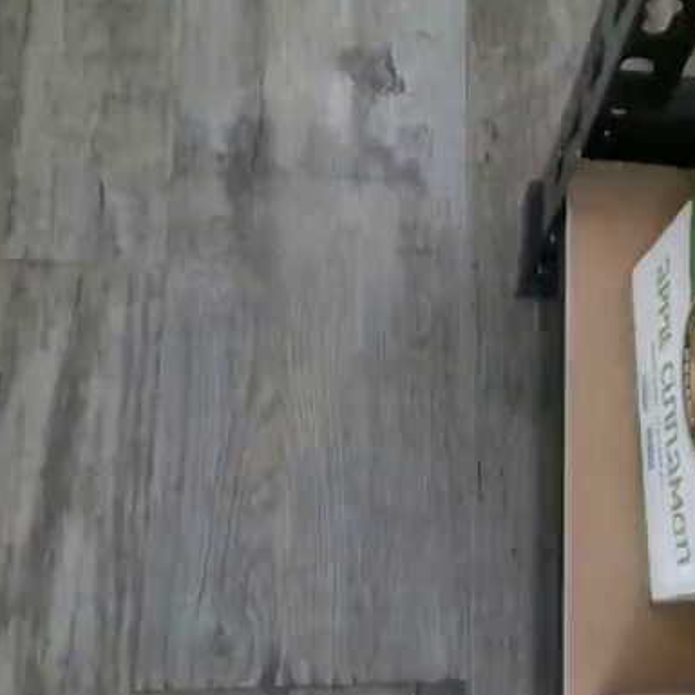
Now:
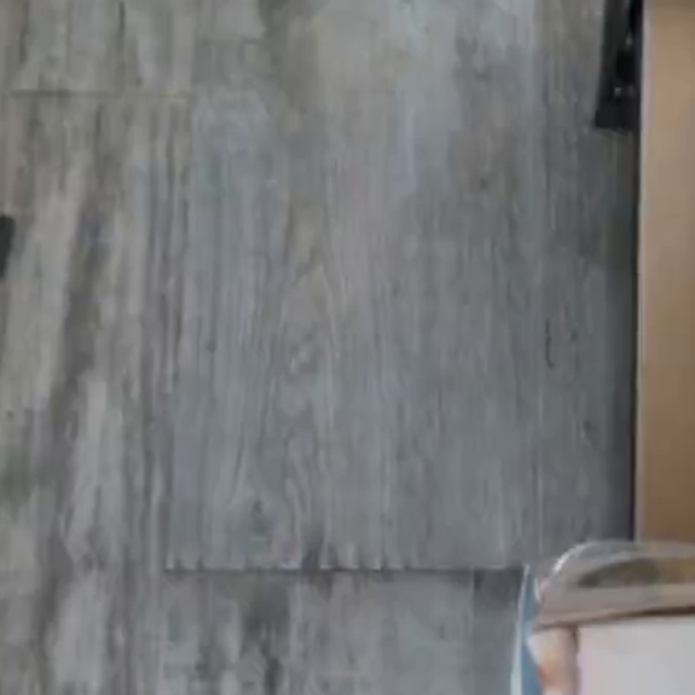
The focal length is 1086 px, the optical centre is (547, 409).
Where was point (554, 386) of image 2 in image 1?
[485, 519]
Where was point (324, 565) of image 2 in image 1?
[280, 683]
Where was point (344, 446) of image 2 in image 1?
[300, 574]
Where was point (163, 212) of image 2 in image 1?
[138, 367]
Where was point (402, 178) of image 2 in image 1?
[352, 338]
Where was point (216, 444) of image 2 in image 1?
[183, 574]
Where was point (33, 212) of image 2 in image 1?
[16, 369]
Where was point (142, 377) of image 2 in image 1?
[115, 514]
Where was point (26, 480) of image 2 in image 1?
[5, 610]
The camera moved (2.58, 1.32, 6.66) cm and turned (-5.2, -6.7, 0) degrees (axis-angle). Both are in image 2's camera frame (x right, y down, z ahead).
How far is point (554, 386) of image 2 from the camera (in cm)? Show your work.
In image 1: (485, 519)
Lens distortion: small
Corrected for the turn = (485, 519) rotated by (5.2, 6.7, 0) degrees = (612, 420)
Parallax in x = 612 - 554 = 58 px
Pixels from centre = 612 - 547 = 65 px
Depth = (focal length * move right - pixels from centre * move ahead) / parallax = (1086 * 2.58 - 65 * 6.66) / 58 = (2801.88 - 432.9) / 58 = 2368.98 / 58 = 40.8 cm
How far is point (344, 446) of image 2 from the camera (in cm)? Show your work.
In image 1: (300, 574)
Lens distortion: small
Corrected for the turn = (300, 574) rotated by (5.2, 6.7, 0) degrees = (432, 472)
Parallax in x = 432 - 344 = 88 px
Pixels from centre = 432 - 547 = -115 px
Depth = (focal length * move right - pixels from centre * move ahead) / parallax = (1086 * 2.58 - (-115) * 6.66) / 88 = (2801.88 - (-765.9)) / 88 = 3567.78 / 88 = 40.5 cm
